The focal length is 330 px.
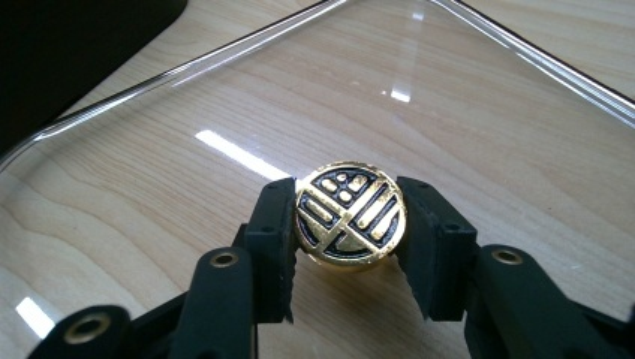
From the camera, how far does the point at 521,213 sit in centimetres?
12.0

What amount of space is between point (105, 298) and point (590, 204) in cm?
18.3

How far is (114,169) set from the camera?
152 millimetres

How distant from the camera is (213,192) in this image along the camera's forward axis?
13.9 centimetres

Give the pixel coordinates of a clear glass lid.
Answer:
(225, 96)

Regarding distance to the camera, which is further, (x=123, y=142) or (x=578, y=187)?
(x=123, y=142)

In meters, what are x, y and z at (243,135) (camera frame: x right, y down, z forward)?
(-0.035, -0.021, 0.153)

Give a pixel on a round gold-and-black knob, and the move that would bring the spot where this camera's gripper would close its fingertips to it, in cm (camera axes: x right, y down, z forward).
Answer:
(349,217), offset (-0.1, 0.3, -3.3)

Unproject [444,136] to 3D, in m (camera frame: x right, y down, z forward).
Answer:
(0.055, -0.018, 0.140)

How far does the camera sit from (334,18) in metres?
0.190

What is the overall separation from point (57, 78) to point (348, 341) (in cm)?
18.7

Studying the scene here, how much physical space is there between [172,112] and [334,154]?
8.8cm

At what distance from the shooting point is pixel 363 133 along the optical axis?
14.6cm

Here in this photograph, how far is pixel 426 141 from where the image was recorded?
0.460ft

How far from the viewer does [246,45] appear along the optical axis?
18.7cm

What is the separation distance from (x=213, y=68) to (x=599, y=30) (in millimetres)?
201

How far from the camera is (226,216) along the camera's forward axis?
133 mm

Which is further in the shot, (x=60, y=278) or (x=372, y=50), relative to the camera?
(x=372, y=50)

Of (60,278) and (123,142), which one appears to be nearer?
(60,278)
